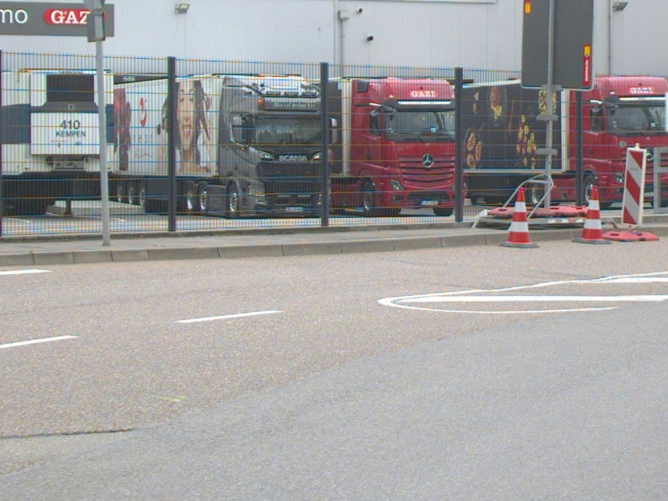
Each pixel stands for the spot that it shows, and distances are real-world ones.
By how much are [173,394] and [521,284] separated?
10076mm

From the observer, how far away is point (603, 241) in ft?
98.1

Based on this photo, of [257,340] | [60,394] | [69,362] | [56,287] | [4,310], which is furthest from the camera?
[56,287]

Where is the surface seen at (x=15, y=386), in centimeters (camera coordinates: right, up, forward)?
(-191, -81, 1372)

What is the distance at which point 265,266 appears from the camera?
2431 cm

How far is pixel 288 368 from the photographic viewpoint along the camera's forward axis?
594 inches

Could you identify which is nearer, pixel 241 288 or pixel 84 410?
pixel 84 410

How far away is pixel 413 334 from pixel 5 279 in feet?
16.6

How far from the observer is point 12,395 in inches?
522

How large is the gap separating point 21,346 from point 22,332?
112 centimetres

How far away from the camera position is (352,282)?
22.7 metres

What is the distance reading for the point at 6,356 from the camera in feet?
49.8

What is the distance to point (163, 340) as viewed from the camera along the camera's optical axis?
1666 centimetres

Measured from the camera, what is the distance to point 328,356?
15951mm

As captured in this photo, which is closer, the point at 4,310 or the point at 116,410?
the point at 116,410

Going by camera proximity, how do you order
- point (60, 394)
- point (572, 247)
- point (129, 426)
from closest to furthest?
1. point (129, 426)
2. point (60, 394)
3. point (572, 247)

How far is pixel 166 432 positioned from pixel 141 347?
432cm

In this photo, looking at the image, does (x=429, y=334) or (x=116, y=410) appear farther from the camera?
(x=429, y=334)

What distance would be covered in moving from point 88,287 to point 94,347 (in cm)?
506

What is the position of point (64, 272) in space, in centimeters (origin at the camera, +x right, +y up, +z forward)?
(-265, -22, 2256)

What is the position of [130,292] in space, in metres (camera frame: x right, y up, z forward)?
(-1.81, -0.37, 20.35)

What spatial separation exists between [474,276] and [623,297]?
225cm

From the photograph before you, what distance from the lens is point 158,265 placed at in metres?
23.8
